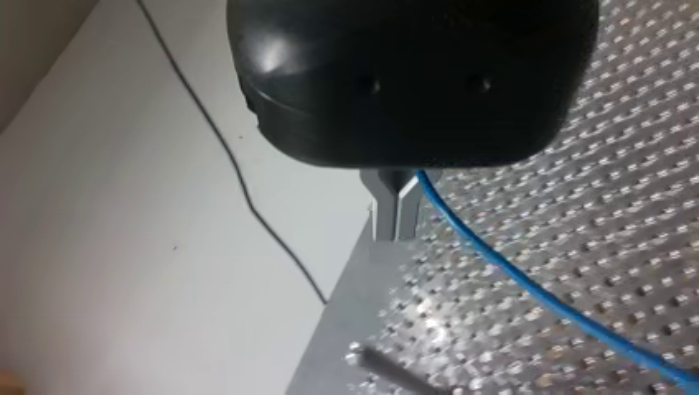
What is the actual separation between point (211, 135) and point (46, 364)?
0.812 meters

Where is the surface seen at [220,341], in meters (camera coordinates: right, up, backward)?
(-0.338, -0.322, -1.256)

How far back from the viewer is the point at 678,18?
0.413 m

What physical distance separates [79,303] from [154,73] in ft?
2.849

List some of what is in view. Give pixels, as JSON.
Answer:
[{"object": "cable", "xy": [511, 275]}]

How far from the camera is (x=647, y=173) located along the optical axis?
367 millimetres

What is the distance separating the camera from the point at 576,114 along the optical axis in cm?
40.8

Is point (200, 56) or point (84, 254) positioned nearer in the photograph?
point (84, 254)

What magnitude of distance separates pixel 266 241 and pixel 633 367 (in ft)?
3.594

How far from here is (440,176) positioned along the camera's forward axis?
427 mm

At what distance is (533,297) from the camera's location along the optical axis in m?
0.358

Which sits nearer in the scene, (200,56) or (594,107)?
(594,107)

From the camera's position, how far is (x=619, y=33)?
1.403ft

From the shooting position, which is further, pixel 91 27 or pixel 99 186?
pixel 91 27

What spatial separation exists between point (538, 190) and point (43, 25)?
232.3 cm

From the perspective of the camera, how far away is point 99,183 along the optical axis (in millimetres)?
1690

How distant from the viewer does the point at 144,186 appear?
1.602m

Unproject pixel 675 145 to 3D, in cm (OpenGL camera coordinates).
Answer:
(23.5, 5.0, -36.9)
